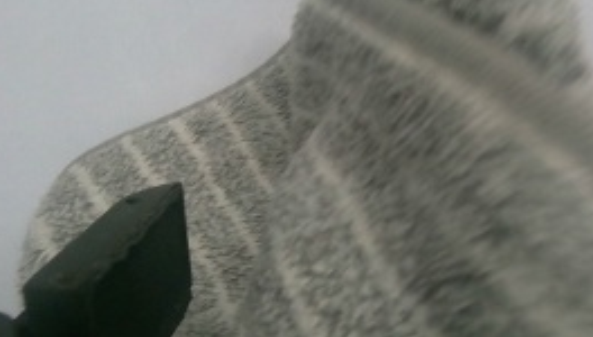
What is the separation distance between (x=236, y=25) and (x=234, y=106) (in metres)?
0.04

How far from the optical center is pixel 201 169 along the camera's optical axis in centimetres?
14.3

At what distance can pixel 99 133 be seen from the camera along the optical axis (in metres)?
0.15

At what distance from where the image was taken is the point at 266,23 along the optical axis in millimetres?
174

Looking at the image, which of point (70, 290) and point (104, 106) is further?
point (104, 106)

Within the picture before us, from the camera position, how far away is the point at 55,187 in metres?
0.15

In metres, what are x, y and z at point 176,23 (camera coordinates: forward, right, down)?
(0.174, -0.041, -0.050)

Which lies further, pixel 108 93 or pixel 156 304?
pixel 108 93

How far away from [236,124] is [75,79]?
5.7cm

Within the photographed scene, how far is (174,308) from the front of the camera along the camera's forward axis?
0.296 ft

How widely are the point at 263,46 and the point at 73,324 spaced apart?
0.12 meters

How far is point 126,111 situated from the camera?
0.16 m

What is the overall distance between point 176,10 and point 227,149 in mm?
63

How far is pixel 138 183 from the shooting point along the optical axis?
0.13m

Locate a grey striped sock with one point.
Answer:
(403, 248)

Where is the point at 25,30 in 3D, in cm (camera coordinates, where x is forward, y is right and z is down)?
(17.1, -9.0, -4.6)

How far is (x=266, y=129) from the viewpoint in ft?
0.48

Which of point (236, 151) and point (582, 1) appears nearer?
point (236, 151)
